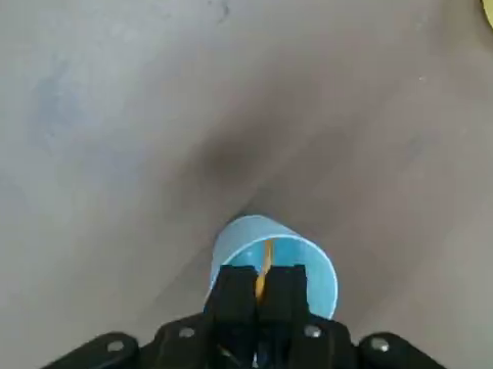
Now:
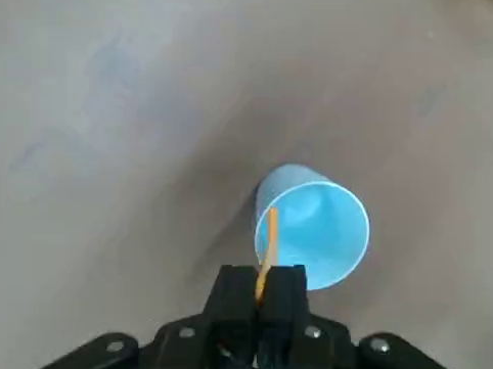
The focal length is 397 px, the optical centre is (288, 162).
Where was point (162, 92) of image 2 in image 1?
[113, 132]
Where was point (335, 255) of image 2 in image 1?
hidden
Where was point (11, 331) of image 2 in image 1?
out of view
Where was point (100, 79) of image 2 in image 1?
[43, 114]
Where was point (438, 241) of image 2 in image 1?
[413, 300]
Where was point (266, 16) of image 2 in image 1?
[235, 54]
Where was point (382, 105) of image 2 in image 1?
[361, 156]
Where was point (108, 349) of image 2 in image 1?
on the gripper
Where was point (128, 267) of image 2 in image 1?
[68, 315]
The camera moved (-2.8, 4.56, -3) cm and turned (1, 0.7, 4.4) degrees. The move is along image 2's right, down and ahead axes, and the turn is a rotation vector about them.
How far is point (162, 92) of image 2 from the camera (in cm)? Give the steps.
Match in image 1: (113, 132)
Lens distortion: small
Corrected for the turn = (113, 132) rotated by (-1, -0.7, -4.4) degrees = (106, 153)
Parallax in y = 153 - 92 = 61 px
Pixels from centre = 153 - 162 = -9 px
Depth = (focal length * move down - pixels from centre * move ahead) / parallax = (397 * 4.56 - (-9) * (-3)) / 61 = (1810.32 - 27) / 61 = 1783.32 / 61 = 29.2 cm
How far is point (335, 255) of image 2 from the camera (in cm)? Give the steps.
Match in image 1: hidden, so can't triangulate
Estimated depth: about 28.6 cm
